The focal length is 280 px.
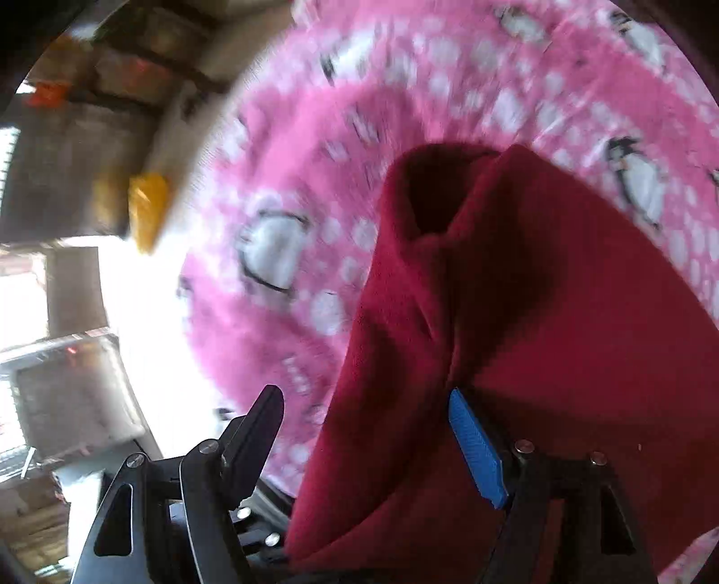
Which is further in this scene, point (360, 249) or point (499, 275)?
point (360, 249)

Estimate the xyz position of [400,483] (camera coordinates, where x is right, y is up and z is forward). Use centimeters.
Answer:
(1.7, -7.3, 10.7)

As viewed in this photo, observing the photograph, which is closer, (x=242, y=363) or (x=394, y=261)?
(x=394, y=261)

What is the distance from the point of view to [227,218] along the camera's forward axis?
147 mm

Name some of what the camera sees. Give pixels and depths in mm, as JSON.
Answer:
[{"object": "raised ridge", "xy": [450, 224], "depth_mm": 99}]

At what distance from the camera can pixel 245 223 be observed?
0.447 feet

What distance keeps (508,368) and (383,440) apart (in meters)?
0.06

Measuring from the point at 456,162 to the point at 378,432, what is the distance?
0.395ft

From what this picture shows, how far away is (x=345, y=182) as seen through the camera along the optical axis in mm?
116

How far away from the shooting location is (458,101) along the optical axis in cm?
9.2

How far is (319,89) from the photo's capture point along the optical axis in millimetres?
111

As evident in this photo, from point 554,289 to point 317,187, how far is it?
11.6 cm

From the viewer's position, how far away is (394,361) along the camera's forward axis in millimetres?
112

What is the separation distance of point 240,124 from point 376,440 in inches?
8.30

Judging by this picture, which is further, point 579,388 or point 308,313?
point 308,313

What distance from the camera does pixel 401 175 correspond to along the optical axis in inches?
3.95

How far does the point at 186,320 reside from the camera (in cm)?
18.0

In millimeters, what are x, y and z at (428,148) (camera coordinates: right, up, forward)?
(29, 73, 101)
